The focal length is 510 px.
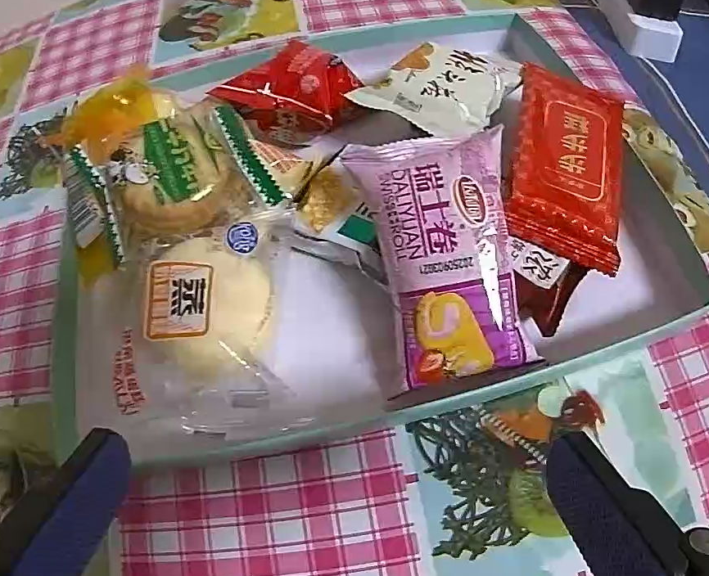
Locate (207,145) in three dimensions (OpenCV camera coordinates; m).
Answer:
(-0.062, -0.060, 0.201)

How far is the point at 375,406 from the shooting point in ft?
0.663

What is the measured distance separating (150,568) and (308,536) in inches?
2.73

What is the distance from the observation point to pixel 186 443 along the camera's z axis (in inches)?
6.94

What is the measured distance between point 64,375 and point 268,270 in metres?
0.110

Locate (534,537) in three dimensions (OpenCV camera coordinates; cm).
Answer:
(7.2, 9.8, 17.2)

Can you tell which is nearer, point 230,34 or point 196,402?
point 196,402

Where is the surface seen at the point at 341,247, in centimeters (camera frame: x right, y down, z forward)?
(-0.5, -1.7, 21.1)

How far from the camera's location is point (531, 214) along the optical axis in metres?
0.202

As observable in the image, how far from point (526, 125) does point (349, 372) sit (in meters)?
0.141

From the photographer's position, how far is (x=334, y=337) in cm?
21.8

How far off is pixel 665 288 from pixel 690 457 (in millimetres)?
83

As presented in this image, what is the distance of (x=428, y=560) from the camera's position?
17.2 centimetres

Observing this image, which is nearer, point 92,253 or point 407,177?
point 407,177

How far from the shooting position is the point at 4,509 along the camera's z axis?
184mm

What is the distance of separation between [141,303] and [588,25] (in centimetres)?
38.7

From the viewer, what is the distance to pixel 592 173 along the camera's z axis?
208 mm

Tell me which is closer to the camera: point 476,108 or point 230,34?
point 476,108

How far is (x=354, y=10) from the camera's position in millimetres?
354

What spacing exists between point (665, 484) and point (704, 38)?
0.394m

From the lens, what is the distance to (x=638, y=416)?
191 millimetres

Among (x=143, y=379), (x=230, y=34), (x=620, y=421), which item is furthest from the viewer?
(x=230, y=34)

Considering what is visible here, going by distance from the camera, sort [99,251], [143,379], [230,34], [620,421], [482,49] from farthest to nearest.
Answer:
[230,34] > [482,49] > [99,251] > [620,421] > [143,379]
